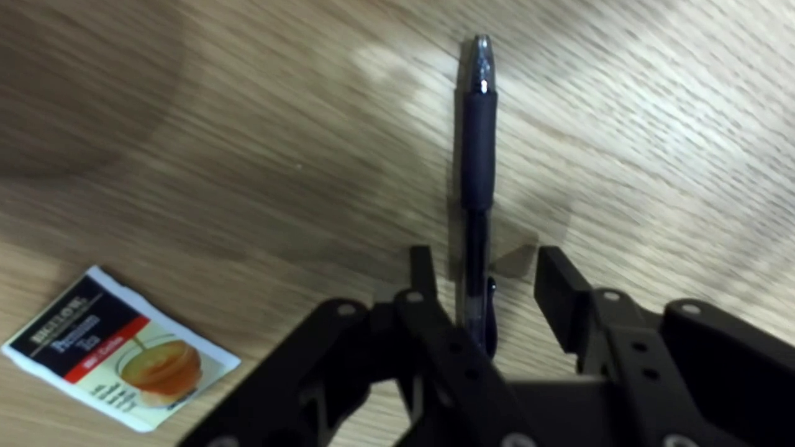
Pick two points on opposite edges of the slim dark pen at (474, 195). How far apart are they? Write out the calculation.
True size ≈ 1.1 cm
Edge pixels: (460, 195), (493, 195)
Size in the image = 493 - 460 = 33 px
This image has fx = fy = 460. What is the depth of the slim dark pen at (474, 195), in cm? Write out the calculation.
Depth = focal length · true size / size in the image = 460 · 1.1 / 33 = 15.3 cm
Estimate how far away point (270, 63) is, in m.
0.133
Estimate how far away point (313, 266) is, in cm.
16.8
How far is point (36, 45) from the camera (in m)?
0.125
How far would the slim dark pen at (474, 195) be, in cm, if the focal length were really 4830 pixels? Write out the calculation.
Depth = focal length · true size / size in the image = 4830 · 1.1 / 33 = 161.0 cm
